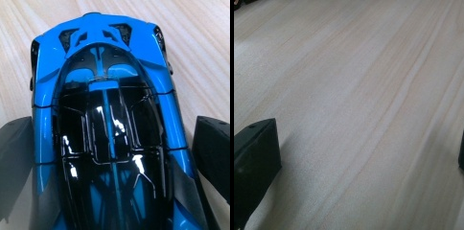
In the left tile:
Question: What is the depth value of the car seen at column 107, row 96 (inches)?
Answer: 3.2 inches

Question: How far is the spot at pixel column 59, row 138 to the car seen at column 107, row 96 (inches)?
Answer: 1.0 inches

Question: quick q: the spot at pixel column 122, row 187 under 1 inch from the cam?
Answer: no

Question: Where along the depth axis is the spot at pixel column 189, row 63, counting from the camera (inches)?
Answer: 5.0 inches

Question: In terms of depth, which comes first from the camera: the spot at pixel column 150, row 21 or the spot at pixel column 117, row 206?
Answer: the spot at pixel column 117, row 206

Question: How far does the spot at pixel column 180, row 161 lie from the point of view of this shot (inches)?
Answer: 2.9 inches

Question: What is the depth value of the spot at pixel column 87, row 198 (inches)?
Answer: 2.4 inches

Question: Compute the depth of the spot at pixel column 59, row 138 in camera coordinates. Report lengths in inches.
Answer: 3.1 inches

